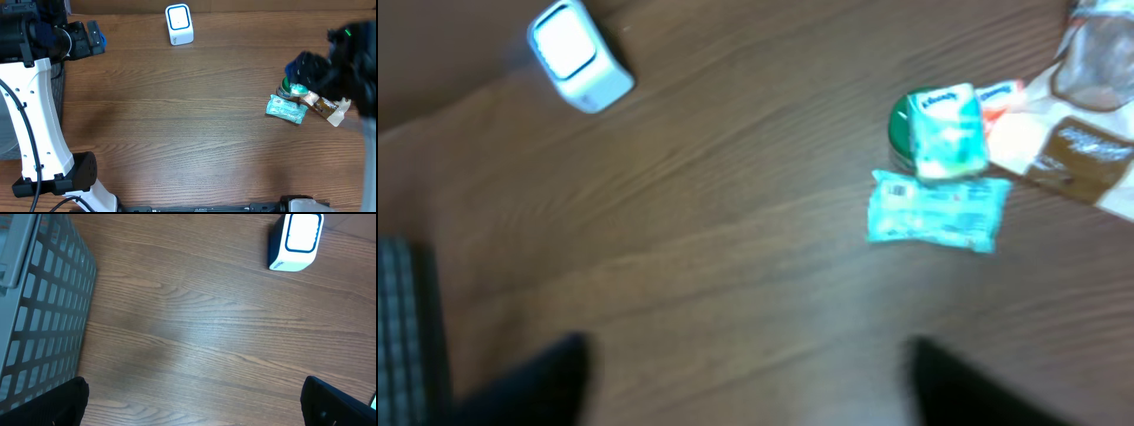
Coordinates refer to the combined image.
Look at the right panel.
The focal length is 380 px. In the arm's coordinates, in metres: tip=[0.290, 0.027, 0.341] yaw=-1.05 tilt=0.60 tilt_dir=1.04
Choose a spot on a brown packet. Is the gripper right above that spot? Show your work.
Brown packet: pixel (1087, 156)
Where the gripper would land: (854, 270)
Error right in the image ≈ 0.208 m
Error up in the image ≈ 0.109 m
Image right, in the arm's axes = (cos(yaw), sin(yaw)) = (cos(-1.05), sin(-1.05)) = (0.498, -0.867)
Image up, in the arm's axes = (-sin(yaw), cos(yaw)) = (0.867, 0.498)
Move = error right · image right + error up · image up = 0.208 · (0.498, -0.867) + 0.109 · (0.867, 0.498) = (0.198, -0.126) m
Goal = tip + move = (0.290, 0.027) + (0.198, -0.126) = (0.488, -0.099) m
Length of the move = √(0.198² + (-0.126)²) = 0.235 m
Lined up (within 0.02 m)? 0.235 ≥ 0.02, so no
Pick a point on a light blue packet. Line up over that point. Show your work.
Light blue packet: pixel (934, 210)
Where the gripper would land: (854, 270)
Error right in the image ≈ 0.080 m
Error up in the image ≈ 0.063 m
Image right, in the arm's axes = (cos(yaw), sin(yaw)) = (cos(-1.05), sin(-1.05)) = (0.498, -0.867)
Image up, in the arm's axes = (-sin(yaw), cos(yaw)) = (0.867, 0.498)
Move = error right · image right + error up · image up = 0.080 · (0.498, -0.867) + 0.063 · (0.867, 0.498) = (0.094, -0.038) m
Goal = tip + move = (0.290, 0.027) + (0.094, -0.038) = (0.384, -0.011) m
Length of the move = √(0.094² + (-0.038)²) = 0.101 m
Already lined up (within 0.02 m)? 0.101 ≥ 0.02, so no
